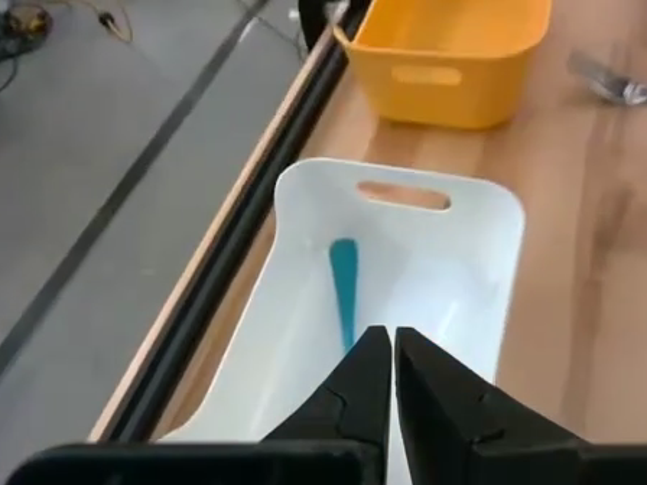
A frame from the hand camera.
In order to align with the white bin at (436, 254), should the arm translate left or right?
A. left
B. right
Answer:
B
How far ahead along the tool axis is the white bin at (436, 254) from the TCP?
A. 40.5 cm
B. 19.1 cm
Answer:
B
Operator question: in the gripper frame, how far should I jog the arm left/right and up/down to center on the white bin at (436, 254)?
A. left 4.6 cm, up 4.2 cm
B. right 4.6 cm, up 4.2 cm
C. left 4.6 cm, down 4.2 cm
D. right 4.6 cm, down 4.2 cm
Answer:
D
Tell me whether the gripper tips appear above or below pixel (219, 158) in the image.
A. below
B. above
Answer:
A
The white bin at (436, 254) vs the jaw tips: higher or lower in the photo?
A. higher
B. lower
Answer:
A
